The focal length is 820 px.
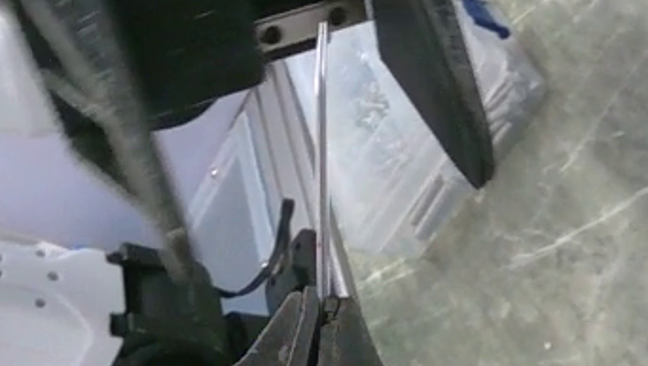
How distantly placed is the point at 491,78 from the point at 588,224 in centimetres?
8.1

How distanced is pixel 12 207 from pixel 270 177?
0.854ft

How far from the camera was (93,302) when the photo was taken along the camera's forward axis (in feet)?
1.414

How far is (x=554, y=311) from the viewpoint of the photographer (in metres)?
0.367

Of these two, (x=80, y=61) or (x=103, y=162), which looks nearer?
(x=80, y=61)

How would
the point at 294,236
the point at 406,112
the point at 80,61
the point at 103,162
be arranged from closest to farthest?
1. the point at 80,61
2. the point at 103,162
3. the point at 406,112
4. the point at 294,236

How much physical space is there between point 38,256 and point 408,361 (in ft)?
0.676

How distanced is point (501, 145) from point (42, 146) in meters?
0.459

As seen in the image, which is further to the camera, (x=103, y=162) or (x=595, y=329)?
(x=595, y=329)

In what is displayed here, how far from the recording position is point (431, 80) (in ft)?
0.619

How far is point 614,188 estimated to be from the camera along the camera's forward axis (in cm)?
35.1

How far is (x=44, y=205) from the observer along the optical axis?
76.6cm

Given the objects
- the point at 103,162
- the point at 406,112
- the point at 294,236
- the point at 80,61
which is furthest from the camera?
the point at 294,236

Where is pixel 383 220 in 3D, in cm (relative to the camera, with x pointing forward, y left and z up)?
(43.0, -3.2, -2.0)

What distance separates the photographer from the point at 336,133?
495 millimetres

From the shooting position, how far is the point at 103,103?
0.178 meters

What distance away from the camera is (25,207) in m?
0.762

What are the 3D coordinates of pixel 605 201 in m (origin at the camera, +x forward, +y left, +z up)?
(0.354, -0.123, -0.008)

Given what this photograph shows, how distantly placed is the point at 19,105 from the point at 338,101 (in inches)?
8.75

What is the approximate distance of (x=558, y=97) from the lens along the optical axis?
0.394 m

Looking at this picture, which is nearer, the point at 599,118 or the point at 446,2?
the point at 446,2

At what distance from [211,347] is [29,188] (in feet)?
1.228

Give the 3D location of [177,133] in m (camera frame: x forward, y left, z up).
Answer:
(0.758, 0.133, 0.044)
